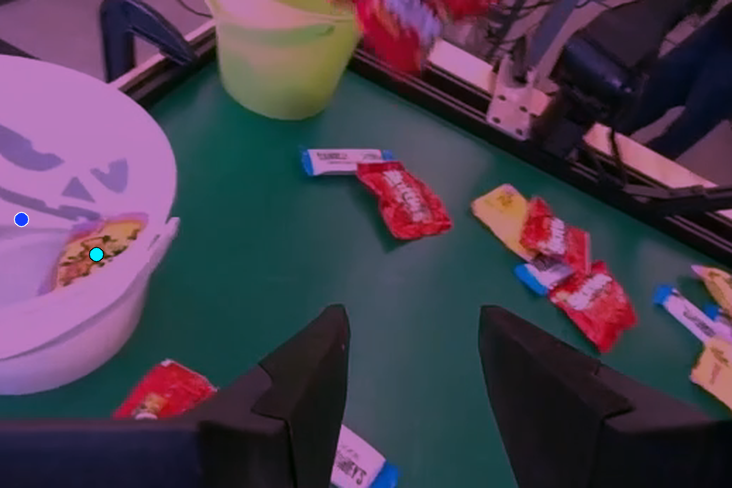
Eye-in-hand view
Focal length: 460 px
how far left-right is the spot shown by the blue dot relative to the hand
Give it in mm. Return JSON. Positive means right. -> {"right_mm": -233}
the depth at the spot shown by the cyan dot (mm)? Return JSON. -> {"result_mm": 261}
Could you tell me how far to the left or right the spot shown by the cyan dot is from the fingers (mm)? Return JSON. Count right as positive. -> {"right_mm": -173}
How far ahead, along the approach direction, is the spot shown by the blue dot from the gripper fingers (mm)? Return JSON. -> {"result_mm": 174}
